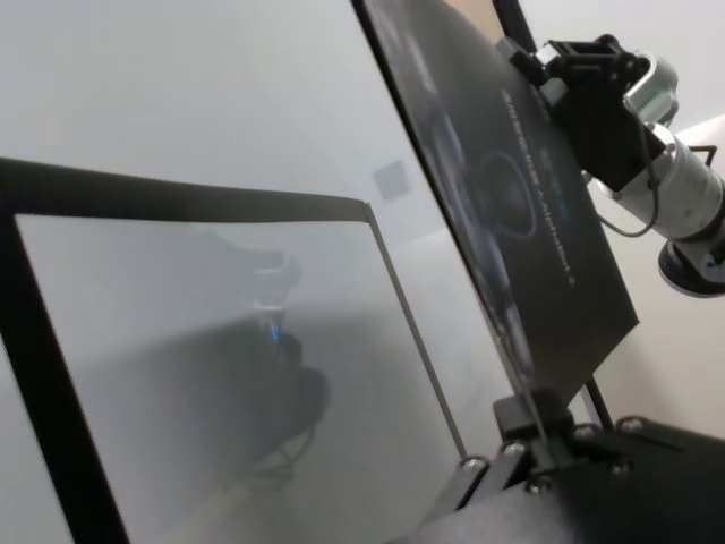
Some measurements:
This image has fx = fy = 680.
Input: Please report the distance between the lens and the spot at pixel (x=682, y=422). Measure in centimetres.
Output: I'd estimate 149.8 centimetres.
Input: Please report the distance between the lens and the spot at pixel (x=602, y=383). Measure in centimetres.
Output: I'd estimate 156.1 centimetres.
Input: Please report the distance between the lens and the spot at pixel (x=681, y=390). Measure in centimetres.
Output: I'd estimate 149.0 centimetres.
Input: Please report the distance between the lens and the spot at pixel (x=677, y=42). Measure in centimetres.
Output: I'd estimate 151.3 centimetres.
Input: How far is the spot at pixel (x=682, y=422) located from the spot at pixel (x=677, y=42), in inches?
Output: Just about 32.8 inches.
